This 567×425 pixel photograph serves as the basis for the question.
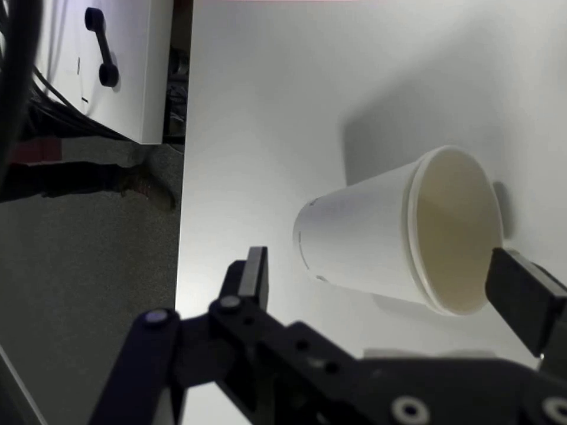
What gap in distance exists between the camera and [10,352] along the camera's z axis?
10.141 feet

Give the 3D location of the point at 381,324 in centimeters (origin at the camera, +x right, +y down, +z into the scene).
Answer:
(6.6, 7.6, 28.9)

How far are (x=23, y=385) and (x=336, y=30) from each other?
3577 millimetres

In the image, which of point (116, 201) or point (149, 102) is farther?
point (116, 201)

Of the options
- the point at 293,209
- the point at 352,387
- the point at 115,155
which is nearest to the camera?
the point at 352,387

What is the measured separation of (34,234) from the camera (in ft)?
8.136

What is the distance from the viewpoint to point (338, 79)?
11.19 inches

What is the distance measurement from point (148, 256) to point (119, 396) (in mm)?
1705

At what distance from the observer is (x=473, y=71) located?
22.6cm

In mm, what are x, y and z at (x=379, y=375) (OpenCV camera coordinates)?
(19, 32, 83)

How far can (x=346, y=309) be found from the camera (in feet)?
1.008

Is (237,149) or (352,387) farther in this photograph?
(237,149)

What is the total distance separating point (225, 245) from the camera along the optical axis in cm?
38.8

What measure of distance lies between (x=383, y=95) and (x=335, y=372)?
214mm

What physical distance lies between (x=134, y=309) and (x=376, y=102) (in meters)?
1.773

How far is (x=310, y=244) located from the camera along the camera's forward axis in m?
0.222

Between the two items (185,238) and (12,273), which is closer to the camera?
(185,238)

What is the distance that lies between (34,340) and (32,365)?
0.236m

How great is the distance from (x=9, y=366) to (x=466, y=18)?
3.759 metres

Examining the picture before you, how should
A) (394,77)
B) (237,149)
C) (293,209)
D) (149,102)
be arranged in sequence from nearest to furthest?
(394,77)
(293,209)
(237,149)
(149,102)

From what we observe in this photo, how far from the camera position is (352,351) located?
12.18 inches

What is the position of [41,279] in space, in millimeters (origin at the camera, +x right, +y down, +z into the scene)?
(-1368, 380, 2506)

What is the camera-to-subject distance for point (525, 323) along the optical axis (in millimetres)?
138
